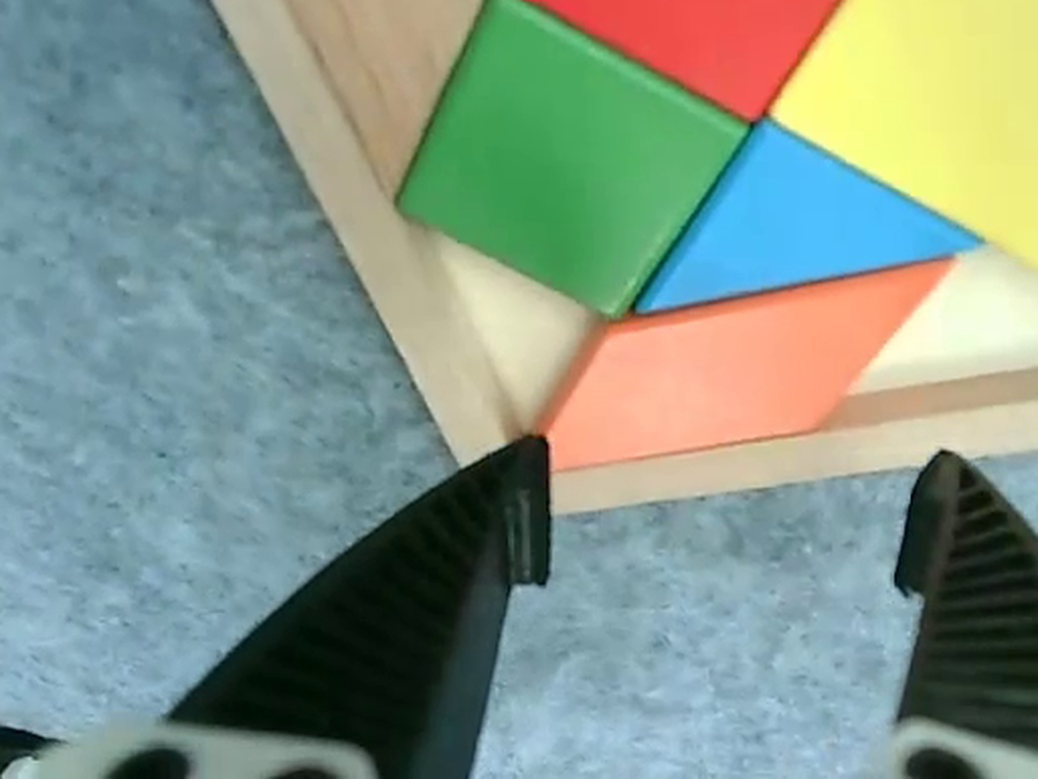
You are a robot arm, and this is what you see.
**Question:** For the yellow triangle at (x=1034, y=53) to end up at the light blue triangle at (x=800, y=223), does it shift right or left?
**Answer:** Left.

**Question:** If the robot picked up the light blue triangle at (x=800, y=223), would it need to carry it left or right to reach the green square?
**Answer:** Left.

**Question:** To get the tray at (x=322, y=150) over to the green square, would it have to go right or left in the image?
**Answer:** Right.

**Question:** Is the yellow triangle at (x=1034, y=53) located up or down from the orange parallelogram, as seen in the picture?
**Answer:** Up.

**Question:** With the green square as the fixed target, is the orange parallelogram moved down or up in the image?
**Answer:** Up.

